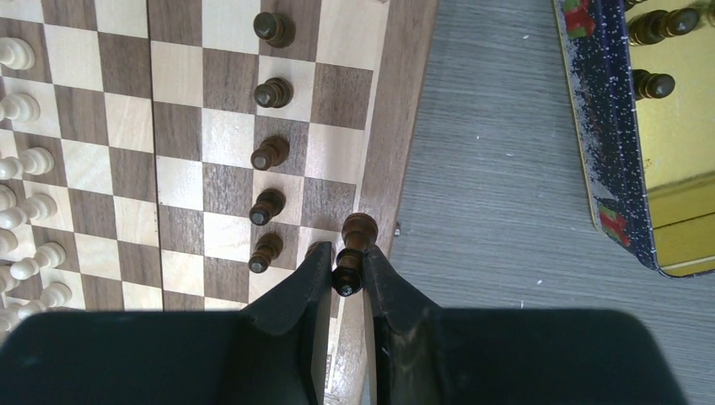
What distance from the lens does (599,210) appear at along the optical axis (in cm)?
21.2

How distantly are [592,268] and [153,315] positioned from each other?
27.0 centimetres

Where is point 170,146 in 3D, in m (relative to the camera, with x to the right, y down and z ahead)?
(-0.104, -0.035, 0.208)

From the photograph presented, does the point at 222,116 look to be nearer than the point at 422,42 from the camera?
No

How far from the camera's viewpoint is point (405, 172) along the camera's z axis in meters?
0.202

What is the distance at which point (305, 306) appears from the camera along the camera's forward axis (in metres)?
0.082

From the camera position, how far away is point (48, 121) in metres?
0.210

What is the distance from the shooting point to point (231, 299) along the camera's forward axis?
240 mm

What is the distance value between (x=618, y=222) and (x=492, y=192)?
0.067 m

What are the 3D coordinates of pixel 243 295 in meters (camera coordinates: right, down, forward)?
(-0.072, 0.058, 0.239)

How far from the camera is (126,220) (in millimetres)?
227

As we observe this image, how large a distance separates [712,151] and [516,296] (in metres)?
0.137

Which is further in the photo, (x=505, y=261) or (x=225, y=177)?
(x=505, y=261)

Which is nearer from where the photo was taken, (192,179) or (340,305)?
(192,179)

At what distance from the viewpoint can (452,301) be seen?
255mm

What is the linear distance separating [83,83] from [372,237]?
0.593 ft

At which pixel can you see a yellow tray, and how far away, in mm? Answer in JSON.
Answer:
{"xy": [674, 169], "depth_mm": 206}

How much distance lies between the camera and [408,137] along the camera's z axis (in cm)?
19.5
